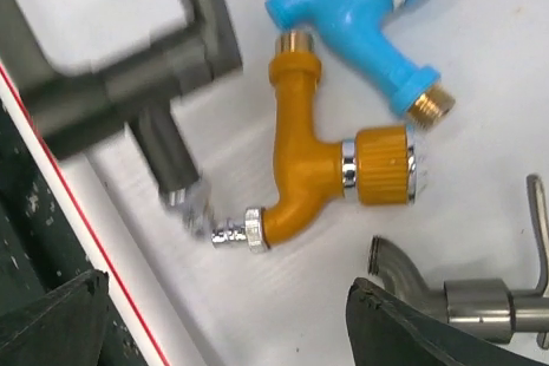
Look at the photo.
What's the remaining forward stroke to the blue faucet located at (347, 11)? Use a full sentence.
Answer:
To be level with the blue faucet located at (347, 11), the gripper must still advance 14.6 cm.
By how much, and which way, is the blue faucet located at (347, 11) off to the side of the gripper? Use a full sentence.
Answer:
For the fingers to line up with the blue faucet located at (347, 11), the hand should shift 5.9 cm to the right.
